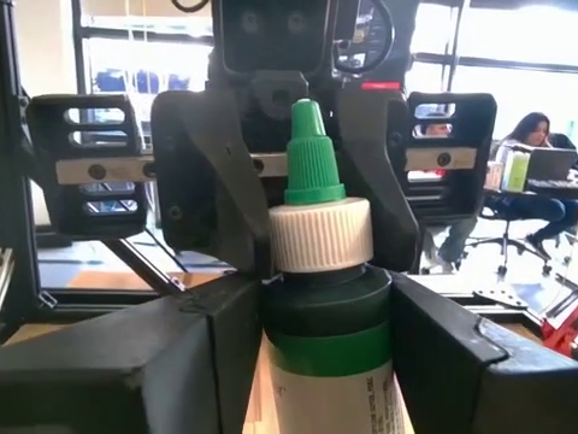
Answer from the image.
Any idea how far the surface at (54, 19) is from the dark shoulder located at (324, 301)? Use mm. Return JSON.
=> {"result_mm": 3385}
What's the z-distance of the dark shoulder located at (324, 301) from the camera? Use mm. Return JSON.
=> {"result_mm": 87}
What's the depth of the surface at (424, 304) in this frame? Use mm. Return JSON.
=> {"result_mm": 80}
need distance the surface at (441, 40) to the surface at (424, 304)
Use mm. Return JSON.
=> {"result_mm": 3760}
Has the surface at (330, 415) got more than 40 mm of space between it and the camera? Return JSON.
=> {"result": true}
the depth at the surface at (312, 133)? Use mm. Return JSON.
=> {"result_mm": 98}
